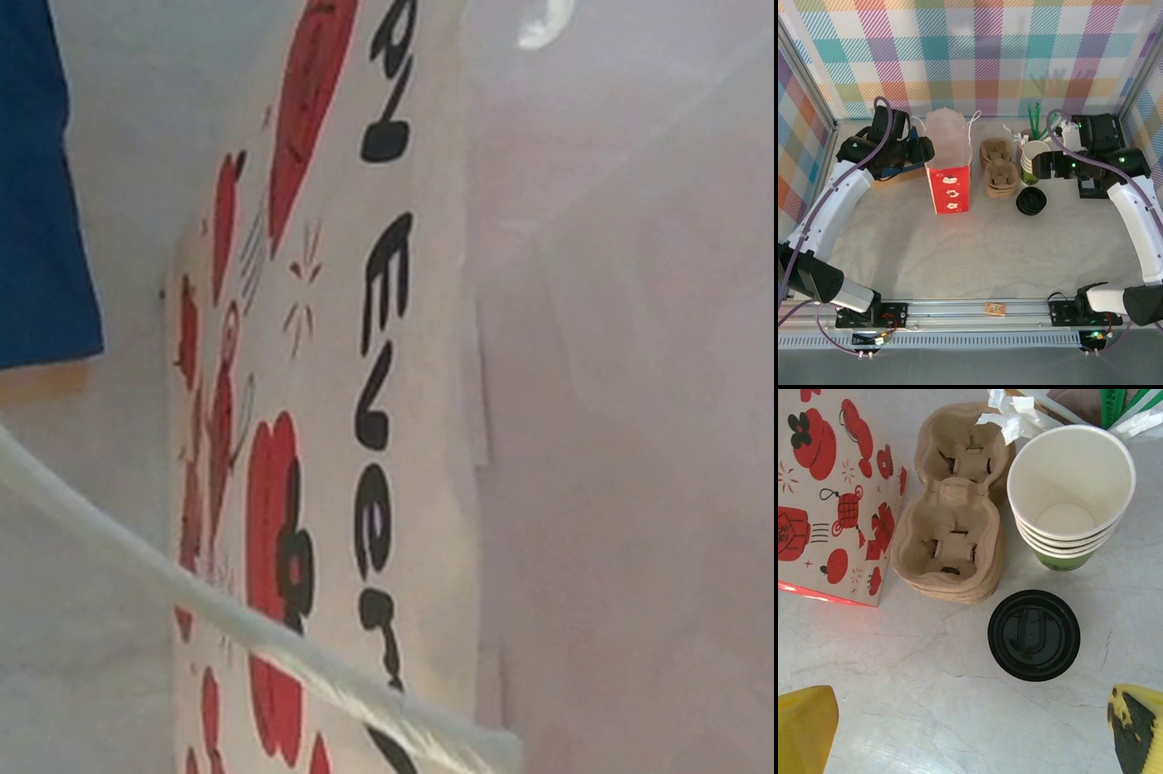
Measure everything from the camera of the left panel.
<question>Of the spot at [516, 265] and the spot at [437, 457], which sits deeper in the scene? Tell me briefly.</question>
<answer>I think the spot at [516, 265].</answer>
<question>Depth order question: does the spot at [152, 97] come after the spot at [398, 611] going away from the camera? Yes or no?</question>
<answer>yes</answer>
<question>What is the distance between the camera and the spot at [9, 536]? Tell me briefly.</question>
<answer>About 34.1 centimetres from the camera.</answer>
